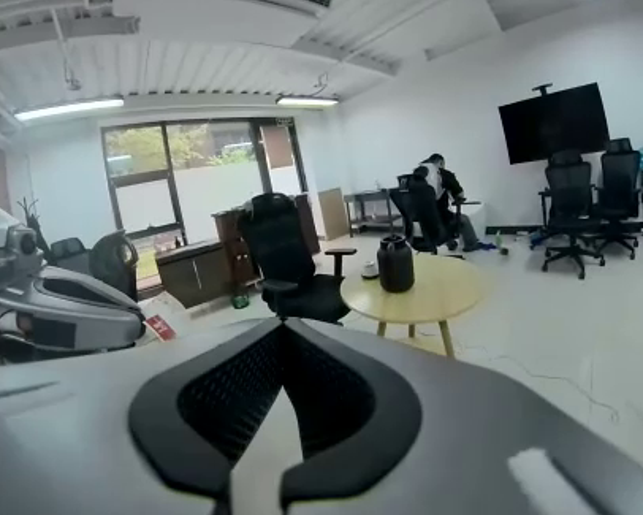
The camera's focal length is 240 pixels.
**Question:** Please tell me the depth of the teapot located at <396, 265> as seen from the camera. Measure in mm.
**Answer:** ~864 millimeters

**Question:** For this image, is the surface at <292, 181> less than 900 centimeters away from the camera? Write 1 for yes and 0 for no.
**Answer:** 1

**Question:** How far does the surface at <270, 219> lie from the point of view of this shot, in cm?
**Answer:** ~155.7 centimeters

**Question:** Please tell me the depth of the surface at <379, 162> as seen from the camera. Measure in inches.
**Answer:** ~165.1 inches

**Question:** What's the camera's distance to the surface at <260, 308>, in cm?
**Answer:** ~251.8 centimeters

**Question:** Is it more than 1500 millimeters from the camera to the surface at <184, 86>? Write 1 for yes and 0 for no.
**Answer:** 1

